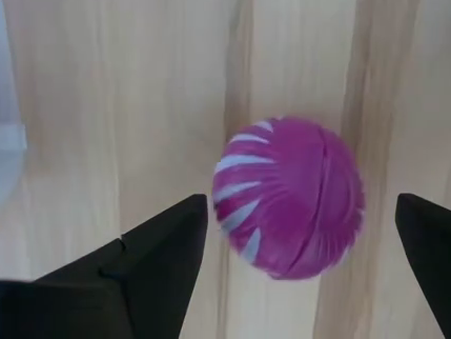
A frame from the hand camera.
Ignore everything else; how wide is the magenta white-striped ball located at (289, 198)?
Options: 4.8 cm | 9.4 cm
4.8 cm
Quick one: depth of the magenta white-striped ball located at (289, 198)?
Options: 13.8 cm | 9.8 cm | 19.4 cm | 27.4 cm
9.8 cm
